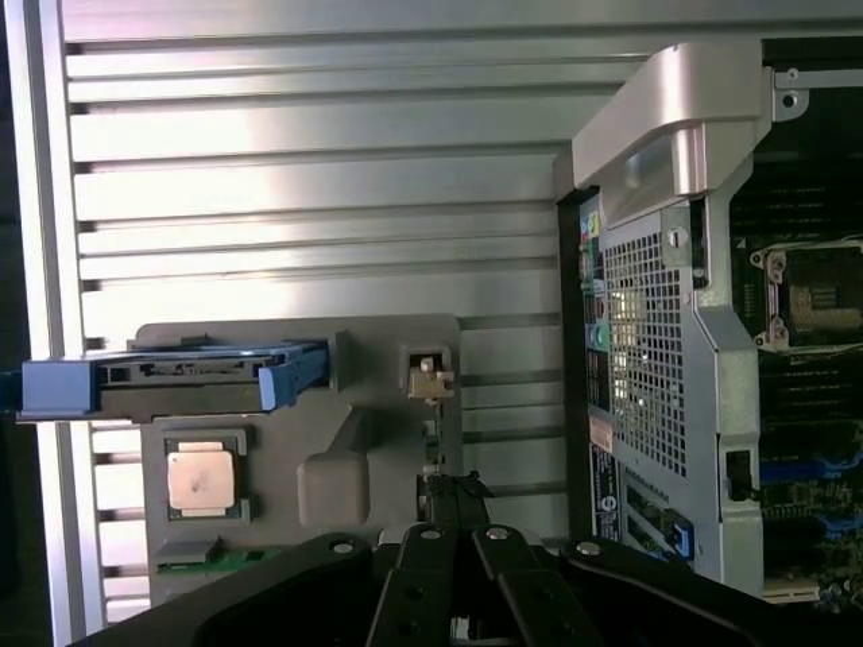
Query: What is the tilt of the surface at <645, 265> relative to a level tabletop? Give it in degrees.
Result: 90
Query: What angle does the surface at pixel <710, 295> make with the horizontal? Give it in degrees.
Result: 6
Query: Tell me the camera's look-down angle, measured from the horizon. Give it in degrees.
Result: 89
